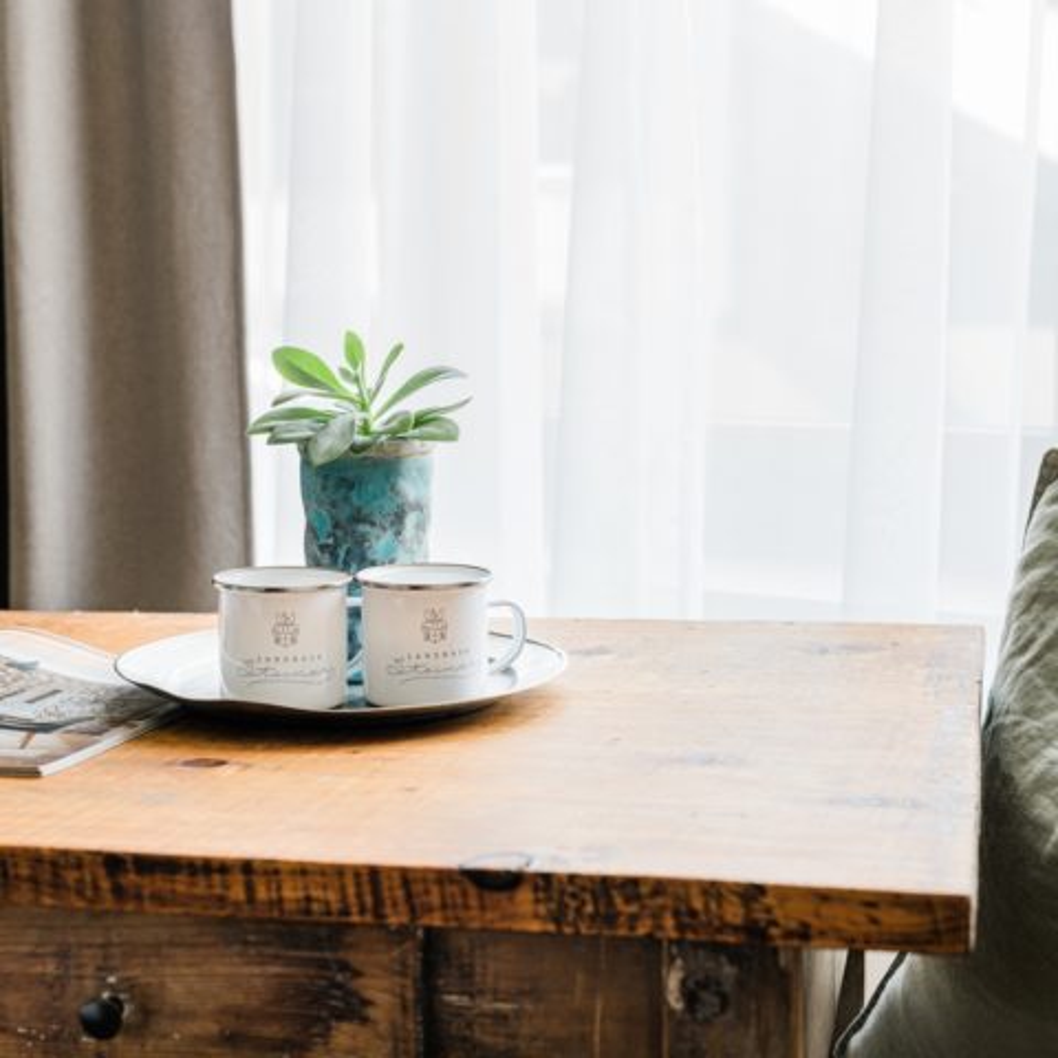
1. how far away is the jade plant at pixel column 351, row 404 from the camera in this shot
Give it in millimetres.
1869 millimetres
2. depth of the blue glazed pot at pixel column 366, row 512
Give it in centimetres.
175.6 centimetres
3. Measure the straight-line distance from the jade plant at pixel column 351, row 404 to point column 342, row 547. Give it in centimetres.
14.4 centimetres
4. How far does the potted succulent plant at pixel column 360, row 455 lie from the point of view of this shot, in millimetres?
1738 millimetres
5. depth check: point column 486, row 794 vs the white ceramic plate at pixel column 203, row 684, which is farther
the white ceramic plate at pixel column 203, row 684
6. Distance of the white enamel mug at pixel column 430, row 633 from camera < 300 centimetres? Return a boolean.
true
